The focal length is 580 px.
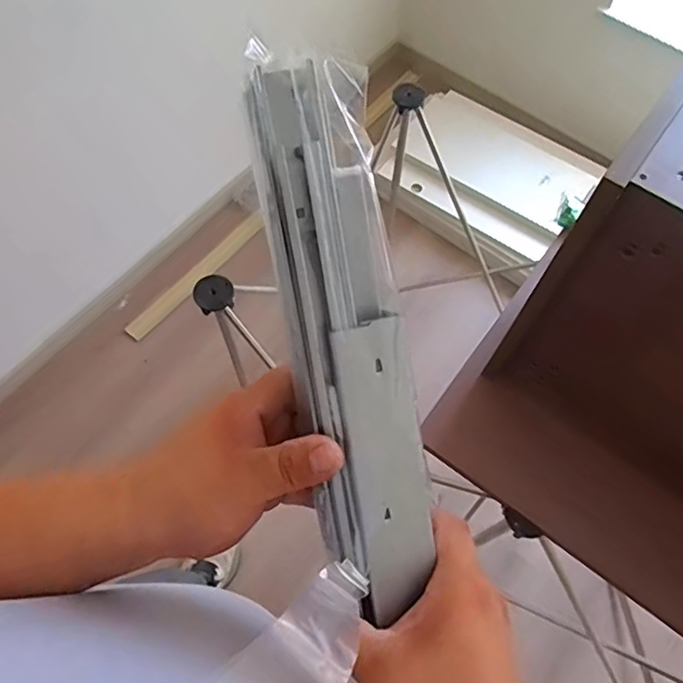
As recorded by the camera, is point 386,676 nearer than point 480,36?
Yes

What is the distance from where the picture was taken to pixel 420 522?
336 mm

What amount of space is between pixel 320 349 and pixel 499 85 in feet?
8.183

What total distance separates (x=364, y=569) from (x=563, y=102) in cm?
252.0

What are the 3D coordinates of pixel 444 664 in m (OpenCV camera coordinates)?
(0.054, 0.171, 0.309)

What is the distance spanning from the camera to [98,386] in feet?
5.350

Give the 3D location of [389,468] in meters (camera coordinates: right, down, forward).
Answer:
(0.027, 0.070, 0.325)

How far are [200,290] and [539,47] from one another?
6.915 feet

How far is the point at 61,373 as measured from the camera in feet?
5.258

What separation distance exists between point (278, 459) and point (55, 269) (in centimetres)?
34.9

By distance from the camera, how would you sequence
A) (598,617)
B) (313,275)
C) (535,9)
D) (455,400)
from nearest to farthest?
(313,275) < (455,400) < (598,617) < (535,9)

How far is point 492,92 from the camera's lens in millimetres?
2481

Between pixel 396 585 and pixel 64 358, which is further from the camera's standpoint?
pixel 64 358

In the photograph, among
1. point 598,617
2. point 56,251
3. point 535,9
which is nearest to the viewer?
point 56,251

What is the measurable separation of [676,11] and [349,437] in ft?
6.767

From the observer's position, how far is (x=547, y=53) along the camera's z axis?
2362 millimetres

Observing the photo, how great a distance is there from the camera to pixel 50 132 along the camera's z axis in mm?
445

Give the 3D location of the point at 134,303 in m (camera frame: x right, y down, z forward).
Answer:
(-0.610, -0.112, 1.723)

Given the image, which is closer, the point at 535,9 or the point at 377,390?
the point at 377,390

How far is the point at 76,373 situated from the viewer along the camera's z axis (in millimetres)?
1613

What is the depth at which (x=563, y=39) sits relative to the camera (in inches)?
91.49

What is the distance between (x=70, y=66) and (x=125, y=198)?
0.428 feet

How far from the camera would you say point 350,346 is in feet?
1.022
